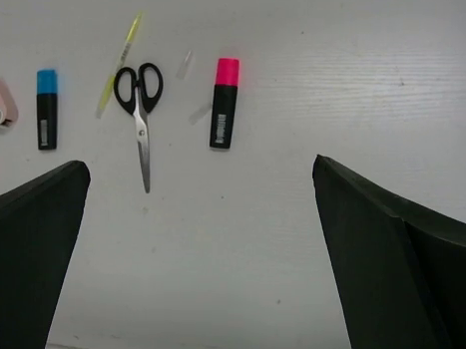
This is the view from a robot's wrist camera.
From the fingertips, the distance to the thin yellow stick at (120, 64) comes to 38.5 cm.
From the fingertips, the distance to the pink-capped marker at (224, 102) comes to 30.8 cm.
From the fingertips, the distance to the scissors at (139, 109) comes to 34.9 cm.
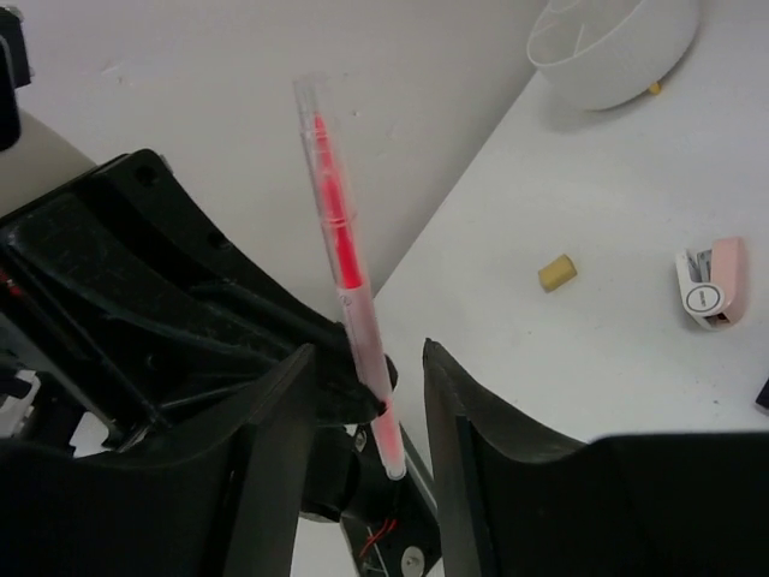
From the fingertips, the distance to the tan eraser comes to 35.4 cm.
